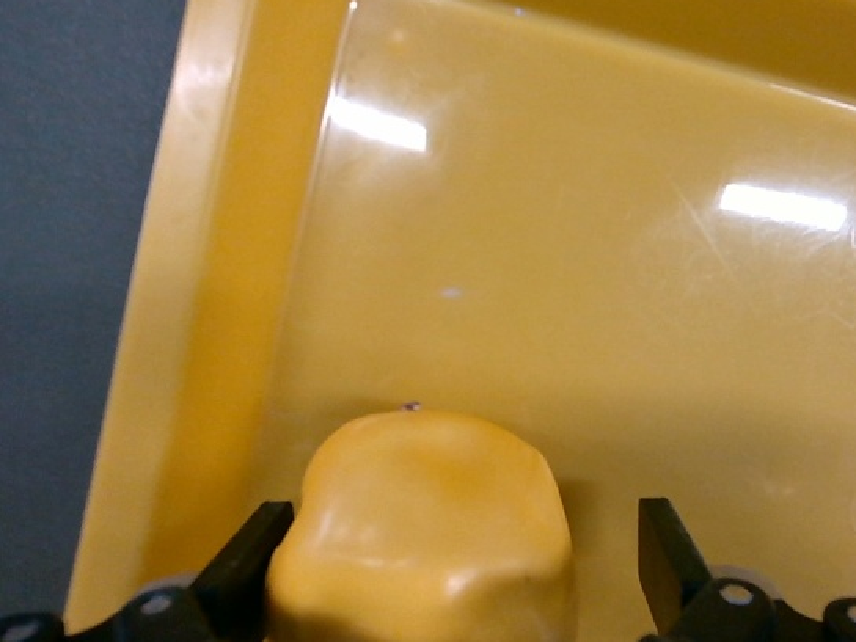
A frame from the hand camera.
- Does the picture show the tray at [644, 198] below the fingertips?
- no
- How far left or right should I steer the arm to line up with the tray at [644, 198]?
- 4.7 centimetres right
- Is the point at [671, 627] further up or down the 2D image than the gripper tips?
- down
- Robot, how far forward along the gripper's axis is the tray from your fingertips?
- 0.9 centimetres
